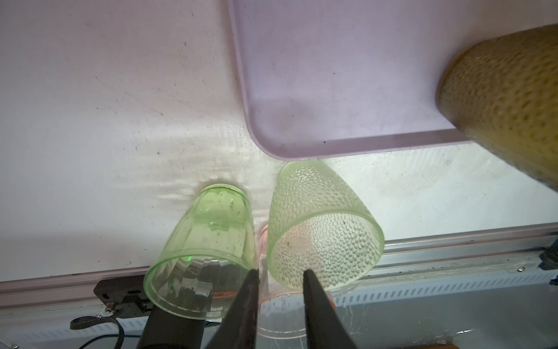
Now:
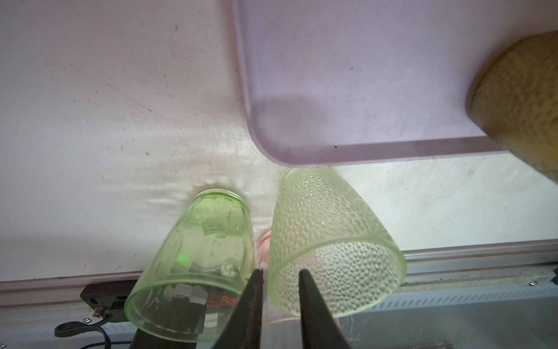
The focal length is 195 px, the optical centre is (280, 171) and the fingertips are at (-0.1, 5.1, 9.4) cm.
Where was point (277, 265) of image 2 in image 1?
[273, 237]
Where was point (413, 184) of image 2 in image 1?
[398, 175]
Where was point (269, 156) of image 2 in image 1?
[266, 151]
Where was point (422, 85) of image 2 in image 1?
[395, 85]
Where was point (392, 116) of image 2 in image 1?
[372, 113]
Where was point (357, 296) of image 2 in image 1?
[346, 271]
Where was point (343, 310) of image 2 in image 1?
[335, 284]
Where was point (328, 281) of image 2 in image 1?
[321, 261]
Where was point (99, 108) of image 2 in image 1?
[118, 114]
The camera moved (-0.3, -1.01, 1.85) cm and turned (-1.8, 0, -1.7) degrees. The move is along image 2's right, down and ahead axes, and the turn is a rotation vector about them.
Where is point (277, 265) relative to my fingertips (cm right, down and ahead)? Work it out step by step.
Same point in image 1: (273, 237)
Lens distortion: small
Without the rotation = (273, 237) rotated by (1.8, 0, 1.7) degrees = (271, 230)
Parallax in y = 230 - 265 = -35 px
Pixels from centre = 230 - 171 = 59 px
Depth = (focal length * move down - pixels from centre * move ahead) / parallax = (195 * (-1.01) - 59 * 1.85) / (-35) = (-196.95 - 109.15) / (-35) = -306.1 / (-35) = 8.7 cm
Right of the camera: about -0.1 cm
Down from the camera: about 3.9 cm
From the fingertips = (right, down, depth) - fingertips = (-0.1, 3.9, 8.7) - (-0.1, 5.1, 9.4) = (0.0, -1.2, -0.7) cm
Between the fingers? maybe
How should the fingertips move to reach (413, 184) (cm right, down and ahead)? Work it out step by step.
Same point in image 1: (398, 175)
Lens distortion: small
Without the rotation = (398, 175) rotated by (1.8, 0, 1.7) degrees = (398, 172)
Parallax in x = 398 - 413 = -15 px
Pixels from centre = 398 - 280 = 118 px
Depth = (focal length * move right - pixels from centre * move ahead) / parallax = (195 * (-0.3) - 118 * 1.85) / (-15) = (-58.5 - 218.3) / (-15) = -276.8 / (-15) = 18.5 cm
Right of the camera = (x - centre x) * depth / focal length = (413 - 280) * 18.5 / 195 = 12.6 cm
Down from the camera = (y - centre y) * depth / focal length = (184 - 171) * 18.5 / 195 = 1.2 cm
From the fingertips = (right, down, depth) - fingertips = (12.6, 1.2, 18.5) - (-0.1, 5.1, 9.4) = (12.7, -3.9, 9.1) cm
Between the fingers? no
